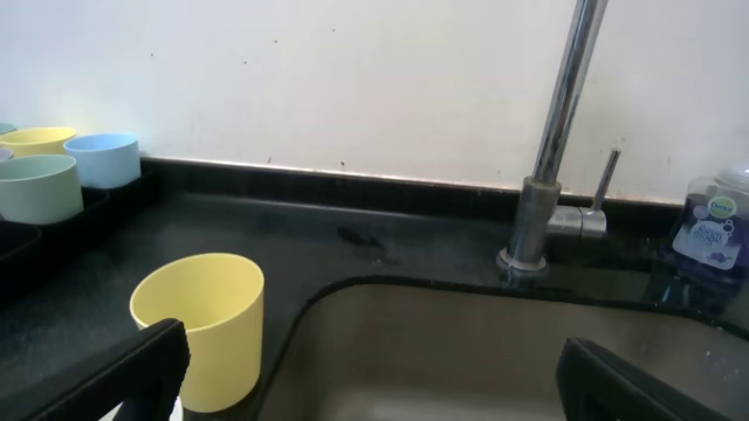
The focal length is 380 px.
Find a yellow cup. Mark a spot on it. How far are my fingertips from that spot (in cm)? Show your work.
Where the fingertips would meet: at (374, 350), depth ≈ 9.7 cm
Yellow cup: at (204, 291), depth ≈ 27.9 cm
Ahead = object depth - fingertip depth = 27.9 - 9.7 = 18.2 cm
Right of the fingertips ≈ -12.4 cm
Down from the fingertips ≈ 2.2 cm
Distance = sqrt(ahead^2 + right^2 + down^2) = sqrt(18.2^2 + (-12.4)^2 + 2.2^2) = 22.1 cm
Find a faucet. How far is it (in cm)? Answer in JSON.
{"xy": [544, 218], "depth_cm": 38.4}
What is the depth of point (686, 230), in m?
0.419
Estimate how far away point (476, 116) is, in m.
0.467
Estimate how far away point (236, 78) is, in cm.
47.9
